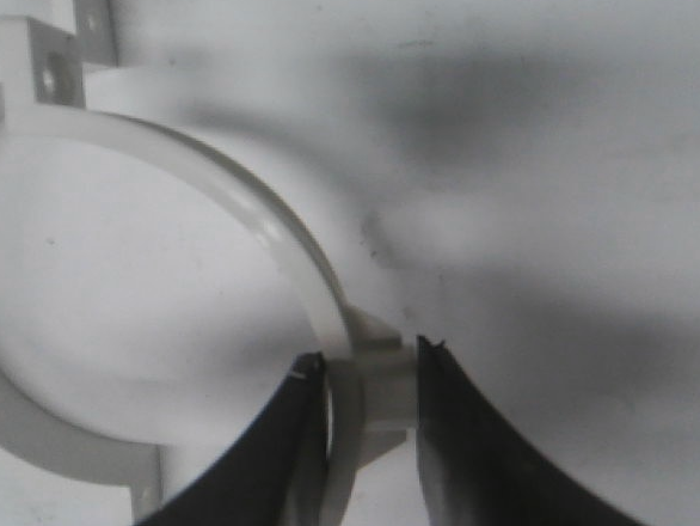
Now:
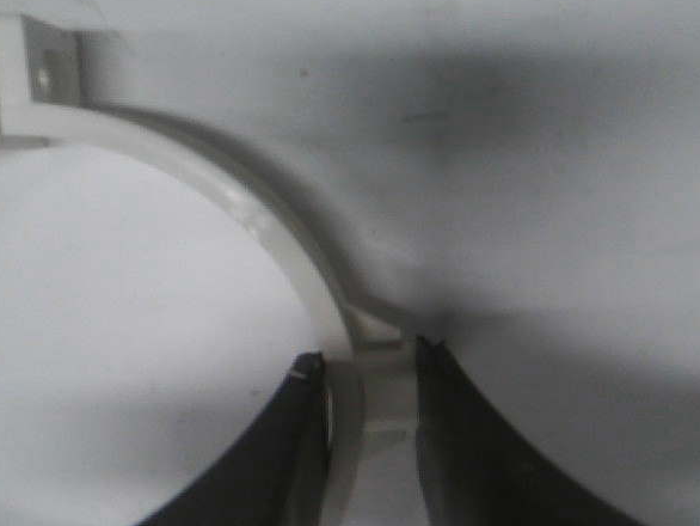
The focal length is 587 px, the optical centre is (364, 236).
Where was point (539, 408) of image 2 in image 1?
[507, 284]
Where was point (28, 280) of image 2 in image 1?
[102, 175]
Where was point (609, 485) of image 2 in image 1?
[564, 349]
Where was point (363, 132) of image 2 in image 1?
[367, 56]
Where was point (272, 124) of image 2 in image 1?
[295, 50]
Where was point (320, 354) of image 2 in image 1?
on the gripper
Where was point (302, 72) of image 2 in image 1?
[319, 7]
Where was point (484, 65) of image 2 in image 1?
[464, 1]
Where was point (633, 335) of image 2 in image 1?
[584, 225]
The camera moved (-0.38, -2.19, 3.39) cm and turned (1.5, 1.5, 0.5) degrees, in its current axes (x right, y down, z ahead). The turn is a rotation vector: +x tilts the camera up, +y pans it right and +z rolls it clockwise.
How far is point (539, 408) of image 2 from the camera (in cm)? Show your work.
Same point in image 1: (507, 284)
Lens distortion: small
With the camera's turn undone = (507, 284) rotated by (-1.5, -1.5, -0.5) degrees = (492, 298)
Parallax in y = 298 − 408 = -110 px
Pixels from centre = 298 − 236 = 62 px
Depth = (focal length × move down − pixels from centre × move ahead) ÷ parallax = (587 × (-2.19) − 62 × 3.39) ÷ (-110) = (-1285.53 − 210.18) ÷ (-110) = -1495.71 ÷ (-110) = 13.6 cm
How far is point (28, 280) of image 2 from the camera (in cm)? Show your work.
Same point in image 1: (102, 175)
Lens distortion: small
With the camera's turn undone = (102, 175) rotated by (-1.5, -1.5, -0.5) degrees = (84, 192)
Parallax in y = 192 − 280 = -88 px
Pixels from centre = 192 − 236 = -44 px
Depth = (focal length × move down − pixels from centre × move ahead) ÷ parallax = (587 × (-2.19) − (-44) × 3.39) ÷ (-88) = (-1285.53 − (-149.16)) ÷ (-88) = -1136.37 ÷ (-88) = 12.9 cm
